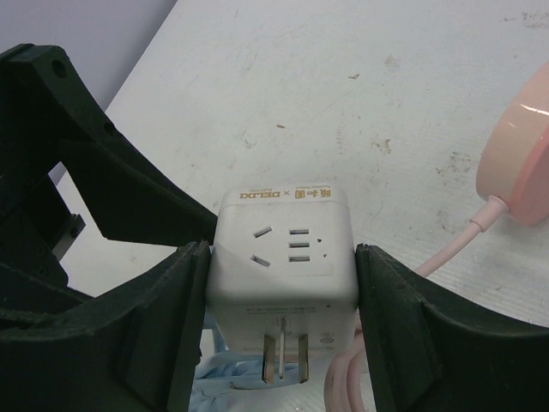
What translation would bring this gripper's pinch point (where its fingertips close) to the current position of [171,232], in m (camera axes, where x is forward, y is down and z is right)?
(0.048, -0.004, -0.056)

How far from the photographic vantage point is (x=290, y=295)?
0.130m

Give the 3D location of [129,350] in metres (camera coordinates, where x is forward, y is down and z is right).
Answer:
(0.075, 0.029, -0.029)

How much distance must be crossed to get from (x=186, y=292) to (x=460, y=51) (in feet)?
1.083

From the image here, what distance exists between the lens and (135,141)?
556mm

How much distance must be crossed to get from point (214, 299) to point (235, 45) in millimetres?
467

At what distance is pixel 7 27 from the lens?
0.552 metres

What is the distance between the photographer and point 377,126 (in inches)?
13.34

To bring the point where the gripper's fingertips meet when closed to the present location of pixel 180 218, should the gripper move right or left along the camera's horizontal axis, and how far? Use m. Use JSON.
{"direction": "left", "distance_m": 0.050}

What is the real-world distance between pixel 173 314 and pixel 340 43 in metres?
0.388

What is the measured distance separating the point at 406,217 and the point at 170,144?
0.337 m

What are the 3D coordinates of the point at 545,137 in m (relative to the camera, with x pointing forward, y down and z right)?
(0.173, -0.033, 0.131)

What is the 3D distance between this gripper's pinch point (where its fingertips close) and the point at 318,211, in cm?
2.2

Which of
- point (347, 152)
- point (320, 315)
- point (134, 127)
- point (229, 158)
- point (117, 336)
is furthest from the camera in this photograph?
point (134, 127)

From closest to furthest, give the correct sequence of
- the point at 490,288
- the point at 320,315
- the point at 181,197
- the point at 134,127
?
the point at 320,315 < the point at 181,197 < the point at 490,288 < the point at 134,127

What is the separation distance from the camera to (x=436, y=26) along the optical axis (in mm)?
351

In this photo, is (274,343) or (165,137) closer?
(274,343)

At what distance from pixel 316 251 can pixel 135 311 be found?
0.241ft

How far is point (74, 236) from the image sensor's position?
0.204 metres

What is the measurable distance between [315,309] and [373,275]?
0.087ft

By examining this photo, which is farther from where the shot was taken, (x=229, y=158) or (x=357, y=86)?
(x=229, y=158)

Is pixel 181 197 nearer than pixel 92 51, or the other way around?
pixel 181 197

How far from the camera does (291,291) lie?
13.0 cm

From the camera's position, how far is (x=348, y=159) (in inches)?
13.43

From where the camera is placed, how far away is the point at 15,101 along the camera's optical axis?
0.512ft

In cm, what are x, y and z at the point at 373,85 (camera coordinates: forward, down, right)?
(36.1, -11.8, 9.8)

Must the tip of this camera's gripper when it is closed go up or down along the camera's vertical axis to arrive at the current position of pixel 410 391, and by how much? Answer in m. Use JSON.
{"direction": "down", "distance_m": 0.025}
